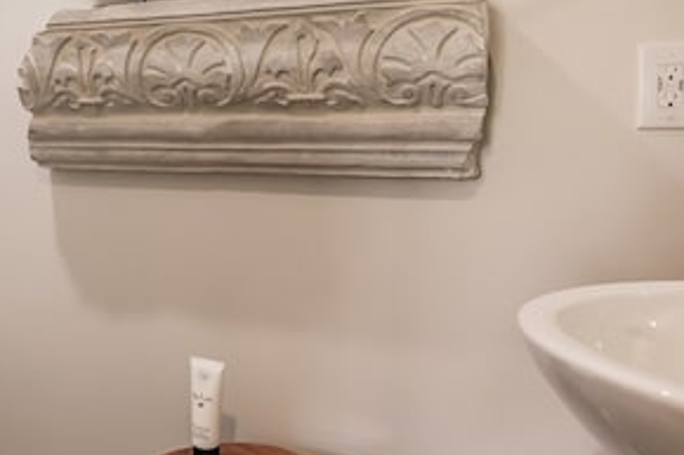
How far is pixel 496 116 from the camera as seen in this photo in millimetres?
1197

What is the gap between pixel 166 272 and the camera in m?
1.40

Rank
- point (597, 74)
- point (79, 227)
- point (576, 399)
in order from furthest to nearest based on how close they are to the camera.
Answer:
point (79, 227) → point (597, 74) → point (576, 399)

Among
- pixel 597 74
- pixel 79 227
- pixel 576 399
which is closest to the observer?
pixel 576 399

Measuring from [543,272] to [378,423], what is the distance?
37 centimetres

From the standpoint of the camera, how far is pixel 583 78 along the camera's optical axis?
1156 millimetres

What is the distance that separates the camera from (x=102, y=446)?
1474 mm

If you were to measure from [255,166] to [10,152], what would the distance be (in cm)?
57

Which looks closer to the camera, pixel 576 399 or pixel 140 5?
pixel 576 399

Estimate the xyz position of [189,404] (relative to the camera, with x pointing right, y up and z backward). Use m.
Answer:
(-0.28, -0.32, -1.40)

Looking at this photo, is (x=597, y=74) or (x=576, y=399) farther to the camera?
(x=597, y=74)

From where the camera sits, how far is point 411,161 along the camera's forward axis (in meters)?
1.21

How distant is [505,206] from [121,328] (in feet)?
2.47

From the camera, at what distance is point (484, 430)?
49.5 inches

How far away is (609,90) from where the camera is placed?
1.15m

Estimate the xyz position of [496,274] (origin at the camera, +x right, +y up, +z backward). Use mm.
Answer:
(236, -69, -1225)

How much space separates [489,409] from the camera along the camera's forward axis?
1250 millimetres

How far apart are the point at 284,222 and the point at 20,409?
714mm

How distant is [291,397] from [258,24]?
0.65 meters

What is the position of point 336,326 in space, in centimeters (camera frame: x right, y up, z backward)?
(-1, -17, -131)

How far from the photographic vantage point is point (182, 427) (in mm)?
1423

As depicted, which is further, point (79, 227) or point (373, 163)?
point (79, 227)

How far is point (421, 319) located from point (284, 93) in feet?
1.42
